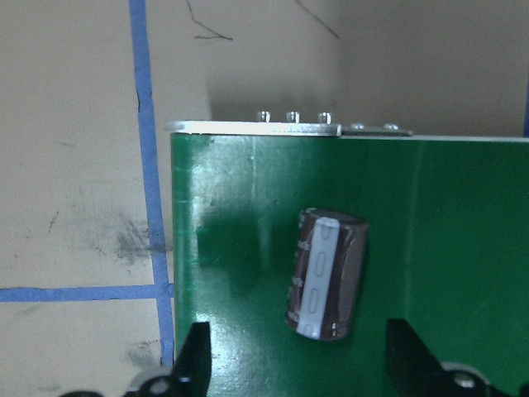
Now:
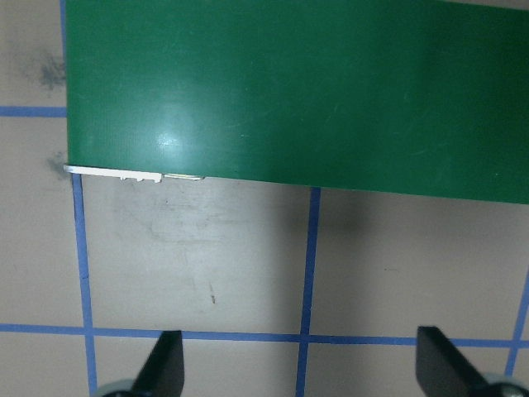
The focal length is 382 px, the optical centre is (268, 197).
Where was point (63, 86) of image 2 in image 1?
[148, 259]
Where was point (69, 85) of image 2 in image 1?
[181, 304]
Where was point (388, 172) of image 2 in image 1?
out of view
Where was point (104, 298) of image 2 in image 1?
out of view
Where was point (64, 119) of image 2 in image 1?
[152, 300]
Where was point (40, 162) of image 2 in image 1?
[117, 356]
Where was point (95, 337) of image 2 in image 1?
out of view
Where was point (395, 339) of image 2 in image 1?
out of view
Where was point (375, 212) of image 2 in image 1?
out of view
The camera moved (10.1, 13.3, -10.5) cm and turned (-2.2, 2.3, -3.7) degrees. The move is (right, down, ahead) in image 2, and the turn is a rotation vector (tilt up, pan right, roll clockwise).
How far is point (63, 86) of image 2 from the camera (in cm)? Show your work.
In image 1: (148, 259)
Lens distortion: small
With the camera's turn undone = (148, 259) rotated by (2.2, -2.3, 3.7) degrees = (128, 236)
Shift in y = 236 - 86 = 150 px
Pixels from centre = 236 - 197 = 39 px
Depth = (focal length * move down - pixels from centre * move ahead) / shift = (382 * 13.3 - 39 * (-10.5)) / 150 = (5080.6 - (-409.5)) / 150 = 5490.1 / 150 = 36.6 cm
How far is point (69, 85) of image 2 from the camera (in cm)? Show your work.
In image 1: (181, 304)
Lens distortion: small
With the camera's turn undone = (181, 304) rotated by (2.2, -2.3, 3.7) degrees = (159, 283)
Shift in y = 283 - 85 = 198 px
Pixels from centre = 283 - 197 = 86 px
Depth = (focal length * move down - pixels from centre * move ahead) / shift = (382 * 13.3 - 86 * (-10.5)) / 198 = (5080.6 - (-903)) / 198 = 5983.6 / 198 = 30.2 cm
